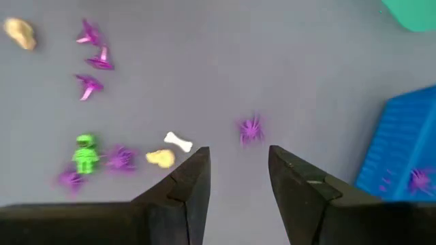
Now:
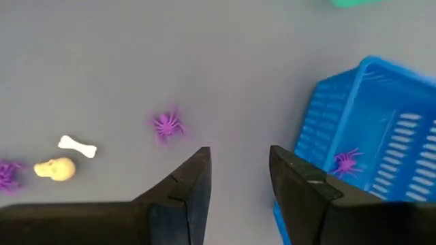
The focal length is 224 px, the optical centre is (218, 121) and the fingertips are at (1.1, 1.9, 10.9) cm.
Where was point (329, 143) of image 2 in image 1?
[405, 160]
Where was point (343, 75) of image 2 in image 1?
[419, 93]
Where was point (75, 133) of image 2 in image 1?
[178, 131]
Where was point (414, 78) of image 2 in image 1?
out of view
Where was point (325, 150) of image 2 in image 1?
[401, 167]
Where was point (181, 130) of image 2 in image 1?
[262, 134]
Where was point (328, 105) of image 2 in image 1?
[402, 120]
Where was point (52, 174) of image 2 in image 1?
[159, 161]
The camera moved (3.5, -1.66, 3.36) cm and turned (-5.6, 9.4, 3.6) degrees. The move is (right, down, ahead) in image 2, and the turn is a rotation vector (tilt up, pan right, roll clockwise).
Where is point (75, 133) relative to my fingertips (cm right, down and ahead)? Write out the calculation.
Same point in image 1: (178, 131)
Lens distortion: small
Corrected for the turn = (178, 131) rotated by (5.6, -9.4, -3.6) degrees = (139, 113)
Shift in x = 139 - 75 = 64 px
Pixels from centre = 139 - 218 = -79 px
Depth = (focal length * move right - pixels from centre * move ahead) / shift = (224 * 3.5 - (-79) * 3.36) / 64 = (784 - (-265.44)) / 64 = 1049.44 / 64 = 16.4 cm
Right of the camera = (x - centre x) * depth / focal length = (75 - 218) * 16.4 / 224 = -10.5 cm
Down from the camera = (y - centre y) * depth / focal length = (133 - 121) * 16.4 / 224 = 0.9 cm
Offset = (right, down, depth) - fingertips = (-10.5, 0.9, 16.4) - (1.1, 1.9, 10.9) = (-11.6, -1.0, 5.5) cm
Would the fingertips close on that exact spot? no
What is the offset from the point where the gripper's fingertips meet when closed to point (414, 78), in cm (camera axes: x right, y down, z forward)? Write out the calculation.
Same point in image 1: out of view, so can't triangulate
Depth ~ 14.3 cm
Right of the camera ~ 12.7 cm
Down from the camera ~ -2.8 cm
Offset = (right, down, depth) - fingertips = (12.7, -2.8, 14.3) - (1.1, 1.9, 10.9) = (11.6, -4.7, 3.4) cm
Would the fingertips close on that exact spot? no
